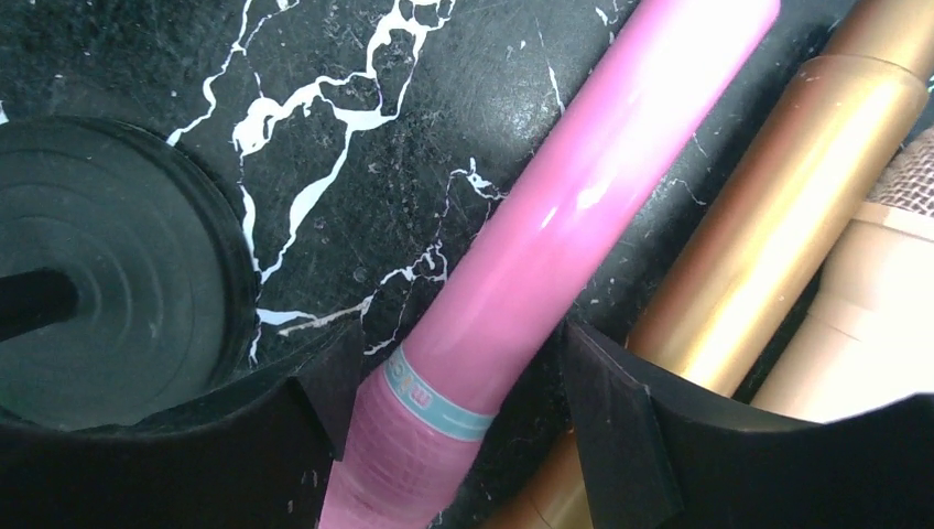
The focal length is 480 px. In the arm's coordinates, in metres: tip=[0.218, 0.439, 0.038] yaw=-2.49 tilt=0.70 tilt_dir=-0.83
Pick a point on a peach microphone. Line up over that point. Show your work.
Peach microphone: at (870, 320)
Where the gripper would land: (442, 325)
Error right in the picture ≈ 0.116 m
Error up in the picture ≈ 0.008 m
Picture right, in the arm's axes = (cos(yaw), sin(yaw)) = (cos(-2.49), sin(-2.49)) = (-0.795, -0.606)
Picture up, in the arm's axes = (-sin(yaw), cos(yaw)) = (0.606, -0.795)
Move = error right * picture right + error up * picture up = 0.116 * (-0.795, -0.606) + 0.008 * (0.606, -0.795) = (-0.087, -0.077) m
Goal = tip + move = (0.218, 0.439) + (-0.087, -0.077) = (0.131, 0.362) m
Distance to move = sqrt((-0.087)^2 + (-0.077)^2) = 0.116 m
Lined up before moving (within 0.02 m)? 0.116 >= 0.02, so no
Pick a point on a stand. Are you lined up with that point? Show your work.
Stand: at (99, 276)
Where the gripper would land: (442, 325)
Error right in the picture ≈ -0.111 m
Error up in the picture ≈ 0.016 m
Picture right, in the arm's axes = (cos(yaw), sin(yaw)) = (cos(-2.49), sin(-2.49)) = (-0.795, -0.606)
Picture up, in the arm's axes = (-sin(yaw), cos(yaw)) = (0.606, -0.795)
Move = error right * picture right + error up * picture up = -0.111 * (-0.795, -0.606) + 0.016 * (0.606, -0.795) = (0.098, 0.055) m
Goal = tip + move = (0.218, 0.439) + (0.098, 0.055) = (0.316, 0.494) m
Distance to move = sqrt(0.098^2 + 0.055^2) = 0.112 m
Lined up (within 0.02 m)? 0.112 >= 0.02, so no
